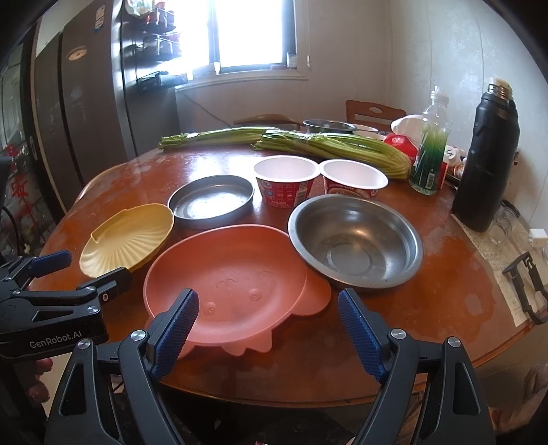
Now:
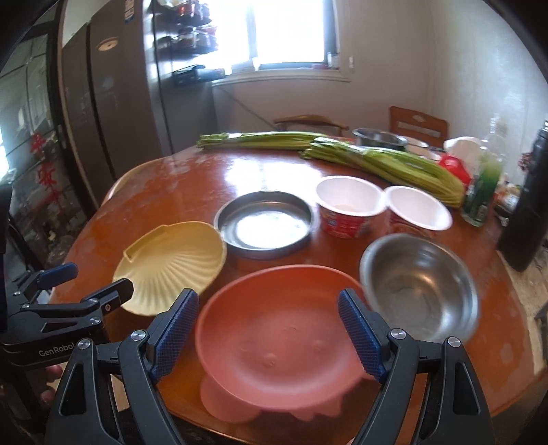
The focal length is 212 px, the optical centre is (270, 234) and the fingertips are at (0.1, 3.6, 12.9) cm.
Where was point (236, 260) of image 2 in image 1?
[184, 232]
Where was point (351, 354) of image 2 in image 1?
[283, 295]
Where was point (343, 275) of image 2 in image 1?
[271, 229]
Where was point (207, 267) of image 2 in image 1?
[160, 239]
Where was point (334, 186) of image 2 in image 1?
[273, 163]
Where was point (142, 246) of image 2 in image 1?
[106, 229]
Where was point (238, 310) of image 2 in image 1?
[181, 267]
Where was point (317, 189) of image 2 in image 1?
[255, 166]
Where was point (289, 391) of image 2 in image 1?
[224, 331]
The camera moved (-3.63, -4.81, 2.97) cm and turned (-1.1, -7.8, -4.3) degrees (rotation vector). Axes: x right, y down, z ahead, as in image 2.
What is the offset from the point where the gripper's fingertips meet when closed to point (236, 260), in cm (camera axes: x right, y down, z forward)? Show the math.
Match in image 1: (184, 232)
Lens distortion: small
Without the rotation = (184, 232) rotated by (1.1, 7.8, 4.3) degrees = (216, 223)
Parallax in y = 223 − 260 = -37 px
Pixels from centre = 223 − 234 = -11 px
Depth = (focal length × move down − pixels from centre × move ahead) / parallax = (212 × (-4.81) − (-11) × 2.97) / (-37) = (-1019.72 − (-32.67)) / (-37) = -987.05 / (-37) = 26.7 cm
Right of the camera = (x − centre x) × depth / focal length = (236 − 270) × 26.7 / 212 = -4.3 cm
Down from the camera = (y − centre y) × depth / focal length = (260 − 234) × 26.7 / 212 = 3.3 cm
Offset = (right, down, depth) − fingertips = (-4.3, 3.3, 26.7) − (0.1, 3.6, 12.9) = (-4.4, -0.3, 13.8) cm
If I closed now, would that point be between the fingertips? no
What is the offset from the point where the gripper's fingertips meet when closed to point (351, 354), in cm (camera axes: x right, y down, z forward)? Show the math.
Match in image 1: (283, 295)
Lens distortion: too large to triangulate
Depth ≈ 14.7 cm
Right of the camera ≈ 6.7 cm
Down from the camera ≈ 10.0 cm
Offset = (right, down, depth) − fingertips = (6.7, 10.0, 14.7) − (0.1, 3.6, 12.9) = (6.6, 6.4, 1.8) cm
If I closed now, would that point be between the fingertips? no
